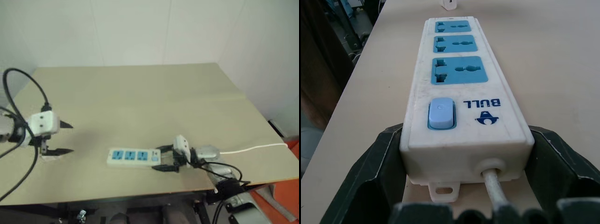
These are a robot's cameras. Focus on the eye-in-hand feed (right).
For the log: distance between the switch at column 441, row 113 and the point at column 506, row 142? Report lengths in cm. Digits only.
2.9
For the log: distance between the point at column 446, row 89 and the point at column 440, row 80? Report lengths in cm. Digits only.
1.8
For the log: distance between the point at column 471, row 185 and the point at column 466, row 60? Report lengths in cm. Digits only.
7.8
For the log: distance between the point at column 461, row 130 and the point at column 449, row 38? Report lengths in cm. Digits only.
10.0
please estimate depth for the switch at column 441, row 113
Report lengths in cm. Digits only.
8.1
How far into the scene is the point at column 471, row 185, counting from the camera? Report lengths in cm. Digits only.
10.1
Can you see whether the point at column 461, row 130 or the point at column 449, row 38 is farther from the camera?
point at column 449, row 38
